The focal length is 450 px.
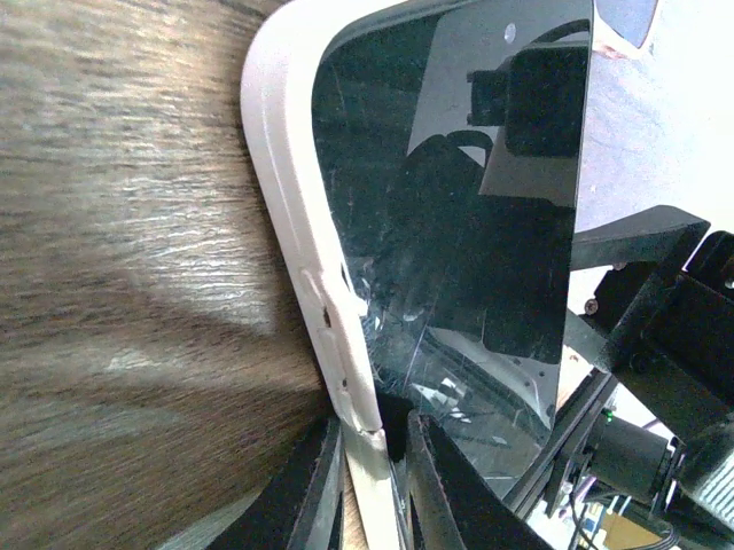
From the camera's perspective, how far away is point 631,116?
0.222 metres

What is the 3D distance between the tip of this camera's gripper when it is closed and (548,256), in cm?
6.4

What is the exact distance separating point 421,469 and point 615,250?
0.112 m

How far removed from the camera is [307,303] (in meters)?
0.074

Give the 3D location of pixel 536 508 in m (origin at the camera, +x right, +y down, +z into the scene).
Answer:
(0.137, 0.191, 0.372)

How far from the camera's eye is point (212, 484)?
0.075 meters

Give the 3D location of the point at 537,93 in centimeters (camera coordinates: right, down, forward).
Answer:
(3.4, -3.8, 9.1)

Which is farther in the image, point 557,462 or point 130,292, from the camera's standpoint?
point 557,462

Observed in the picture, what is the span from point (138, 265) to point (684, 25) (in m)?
0.319

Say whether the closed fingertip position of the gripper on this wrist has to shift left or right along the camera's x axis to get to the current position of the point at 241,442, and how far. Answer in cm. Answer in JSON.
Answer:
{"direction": "left", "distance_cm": 2.3}

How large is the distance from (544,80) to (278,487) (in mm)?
89

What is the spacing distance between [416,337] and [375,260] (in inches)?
0.86

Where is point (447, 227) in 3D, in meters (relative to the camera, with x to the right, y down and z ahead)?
(0.015, -0.010, 0.087)

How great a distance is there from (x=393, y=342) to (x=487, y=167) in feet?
0.127

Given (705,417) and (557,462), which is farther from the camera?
(557,462)

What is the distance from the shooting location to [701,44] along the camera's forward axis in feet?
1.027

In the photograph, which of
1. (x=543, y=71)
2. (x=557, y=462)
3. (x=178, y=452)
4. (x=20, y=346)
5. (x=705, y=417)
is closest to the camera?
(x=20, y=346)

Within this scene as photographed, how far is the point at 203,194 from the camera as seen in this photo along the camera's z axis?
0.190 ft

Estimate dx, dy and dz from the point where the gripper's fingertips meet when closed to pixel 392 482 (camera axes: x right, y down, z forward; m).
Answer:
(0.004, 0.010, 0.003)

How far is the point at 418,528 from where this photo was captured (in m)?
0.082

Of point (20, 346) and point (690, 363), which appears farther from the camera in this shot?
point (690, 363)

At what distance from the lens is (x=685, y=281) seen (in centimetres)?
16.4

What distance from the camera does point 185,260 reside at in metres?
0.059

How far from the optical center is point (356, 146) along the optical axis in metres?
0.067

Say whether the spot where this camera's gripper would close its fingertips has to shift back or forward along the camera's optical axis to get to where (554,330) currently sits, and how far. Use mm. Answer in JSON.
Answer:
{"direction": "forward", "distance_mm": 36}

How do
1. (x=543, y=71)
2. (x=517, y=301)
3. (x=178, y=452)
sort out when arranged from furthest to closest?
(x=517, y=301), (x=543, y=71), (x=178, y=452)

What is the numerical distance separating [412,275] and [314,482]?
40 mm
